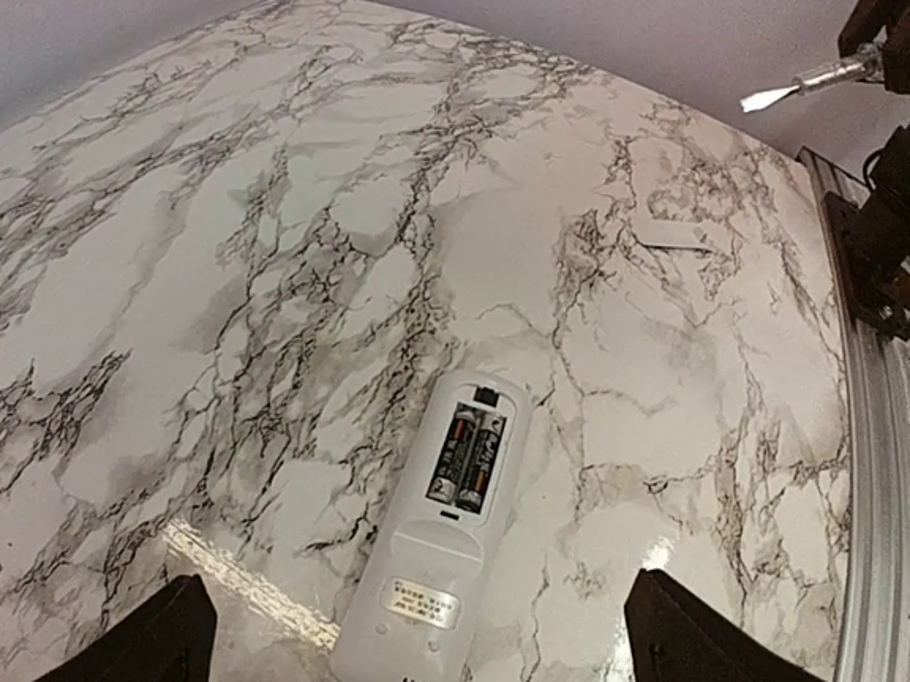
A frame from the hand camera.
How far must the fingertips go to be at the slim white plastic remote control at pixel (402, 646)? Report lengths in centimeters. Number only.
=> 8.0
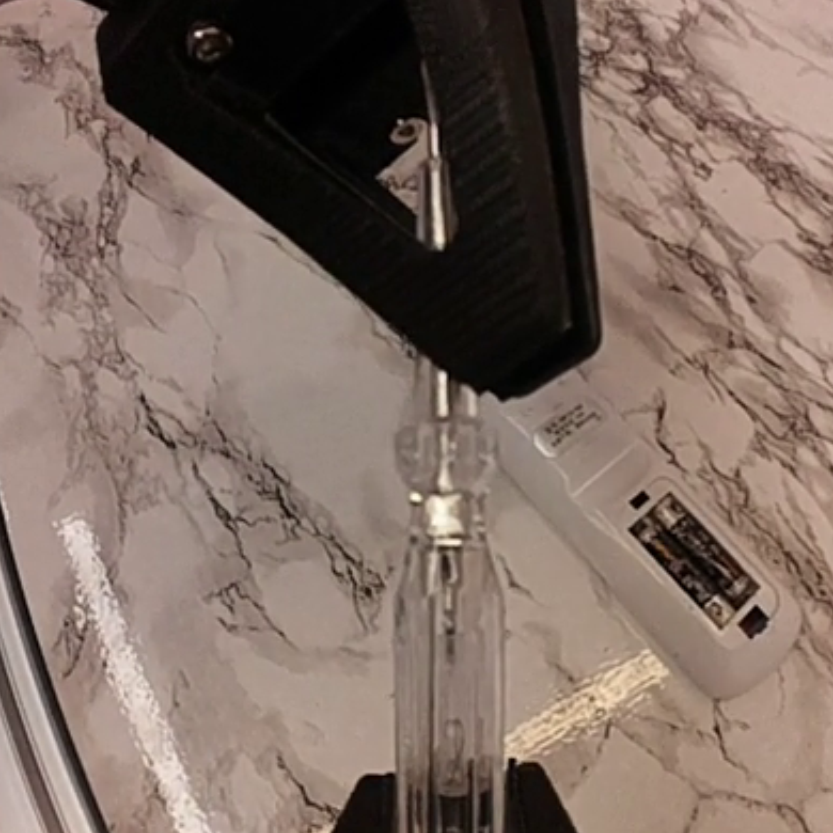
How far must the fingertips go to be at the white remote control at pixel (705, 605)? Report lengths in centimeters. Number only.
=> 15.4
